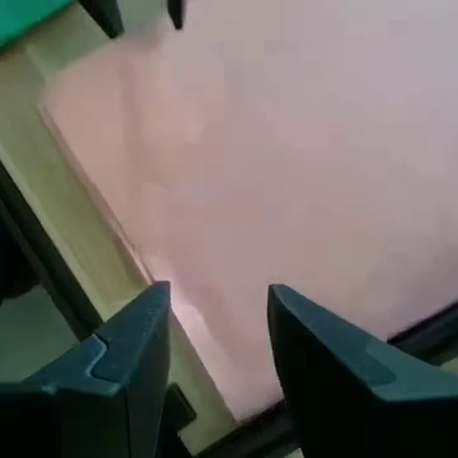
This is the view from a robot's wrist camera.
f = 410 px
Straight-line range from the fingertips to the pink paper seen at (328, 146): 0.17 m.
